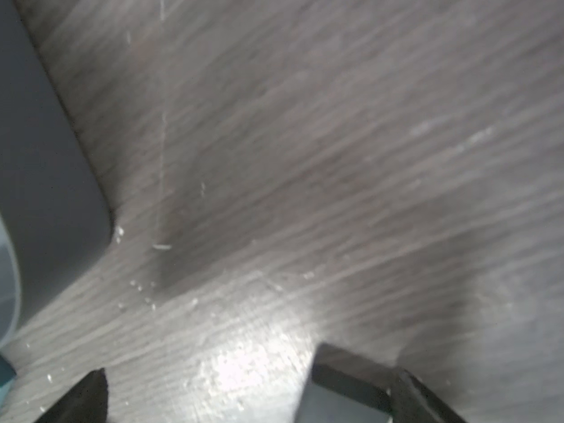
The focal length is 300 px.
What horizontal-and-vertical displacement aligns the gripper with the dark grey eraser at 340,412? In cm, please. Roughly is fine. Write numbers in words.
three centimetres right; one centimetre down

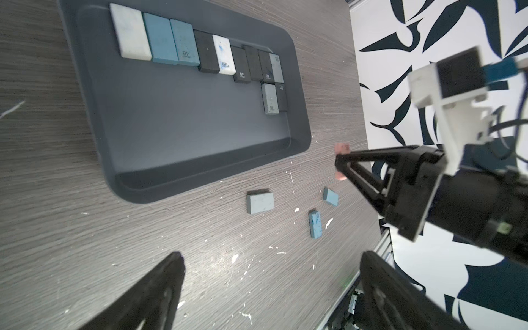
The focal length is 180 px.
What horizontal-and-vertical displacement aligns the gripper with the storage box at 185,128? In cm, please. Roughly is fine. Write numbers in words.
ten centimetres left; two centimetres up

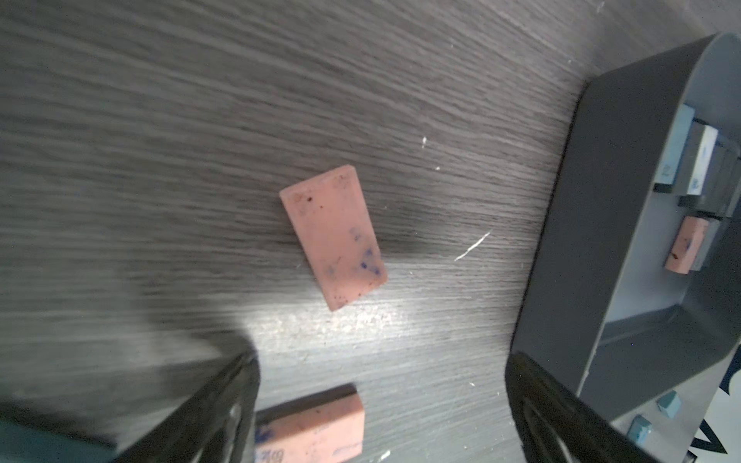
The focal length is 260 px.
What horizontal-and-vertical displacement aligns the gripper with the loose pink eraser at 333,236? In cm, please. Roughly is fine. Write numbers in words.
one centimetre left; four centimetres up

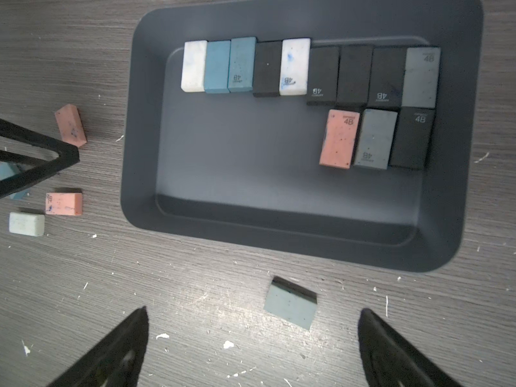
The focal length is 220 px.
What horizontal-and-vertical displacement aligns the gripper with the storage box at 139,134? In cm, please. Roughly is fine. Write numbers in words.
twelve centimetres left; four centimetres up

